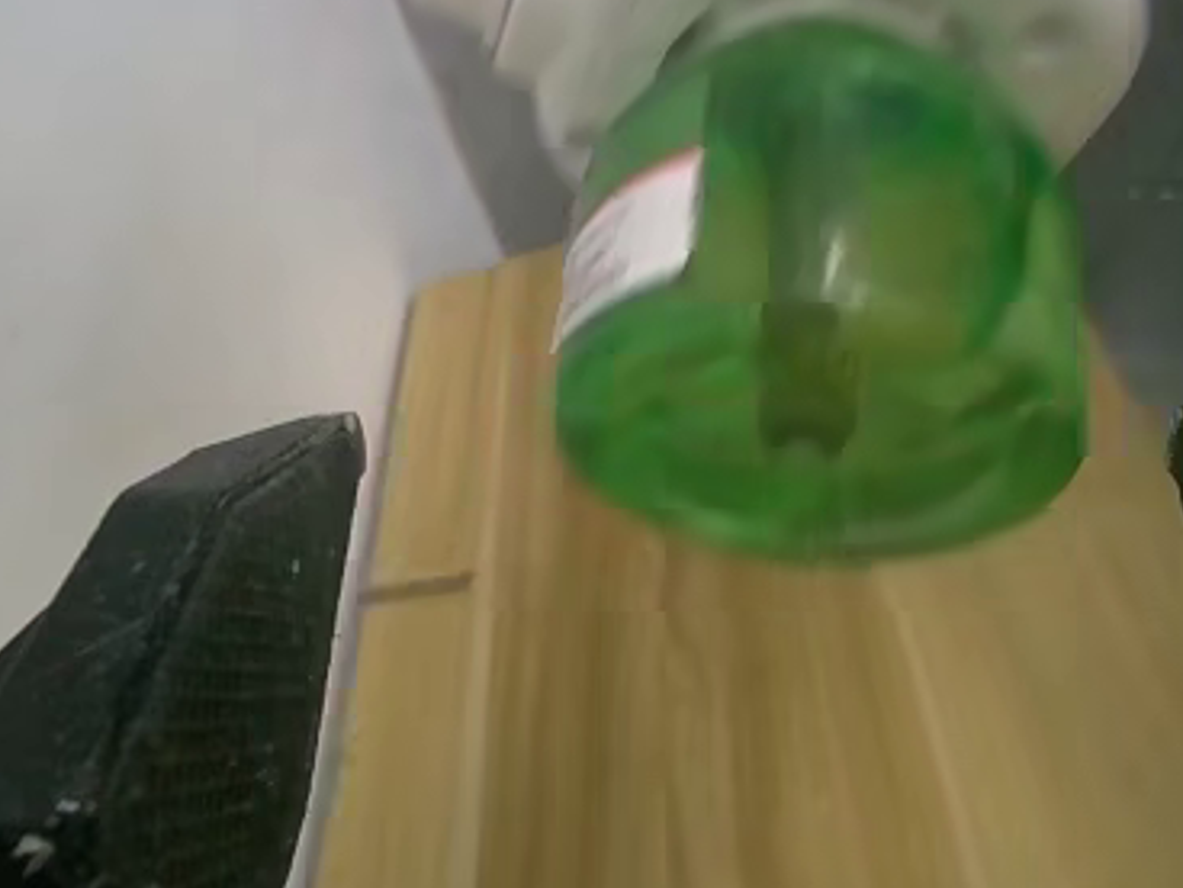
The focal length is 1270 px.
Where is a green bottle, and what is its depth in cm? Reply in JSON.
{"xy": [818, 320], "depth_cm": 9.5}
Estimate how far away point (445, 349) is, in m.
0.62
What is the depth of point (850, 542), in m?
0.11
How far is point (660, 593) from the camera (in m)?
0.44
